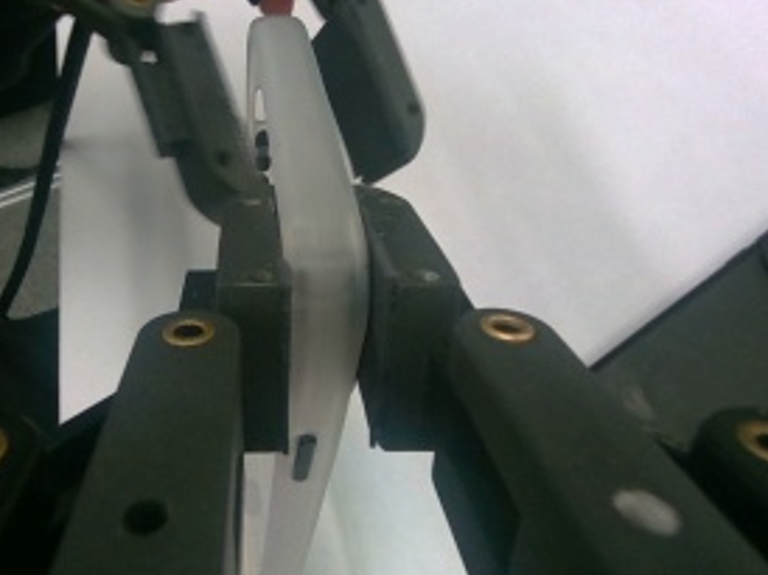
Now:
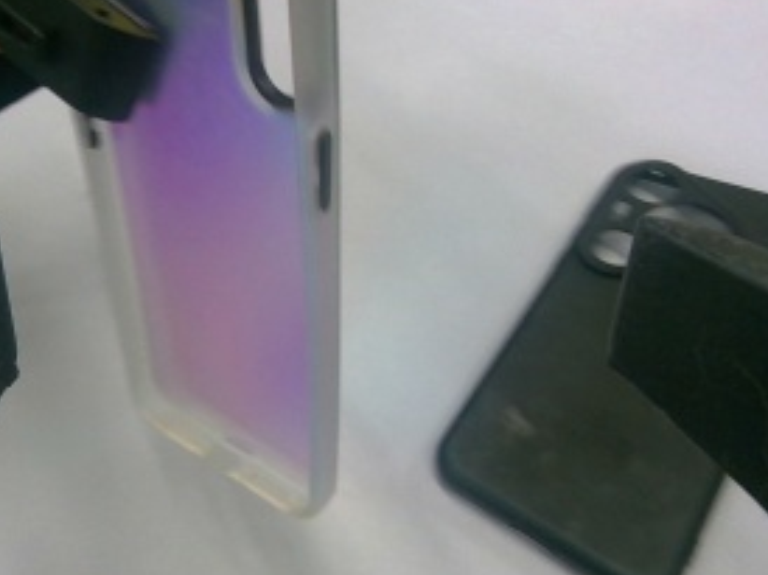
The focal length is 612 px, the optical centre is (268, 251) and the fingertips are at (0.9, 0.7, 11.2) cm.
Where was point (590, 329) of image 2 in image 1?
[748, 335]
